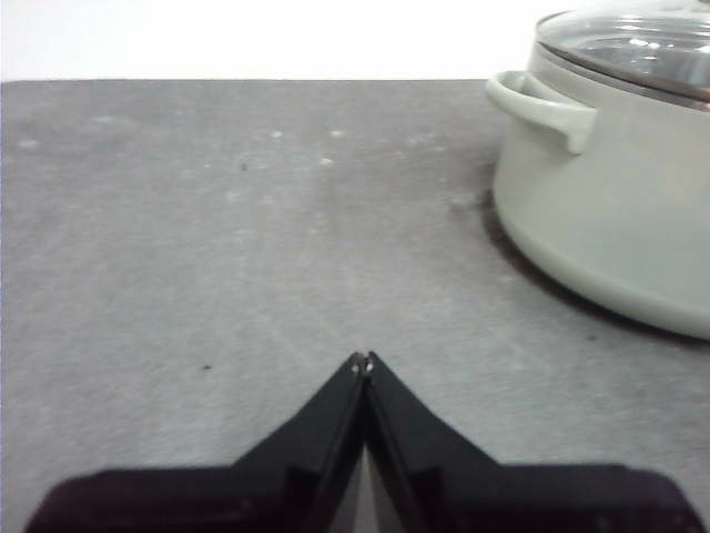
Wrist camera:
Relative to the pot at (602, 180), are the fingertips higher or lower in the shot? Lower.
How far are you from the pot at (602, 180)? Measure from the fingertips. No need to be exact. Approximately 19 centimeters.
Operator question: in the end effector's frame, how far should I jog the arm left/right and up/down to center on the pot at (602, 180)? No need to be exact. 12 centimeters to the right; 2 centimeters up.
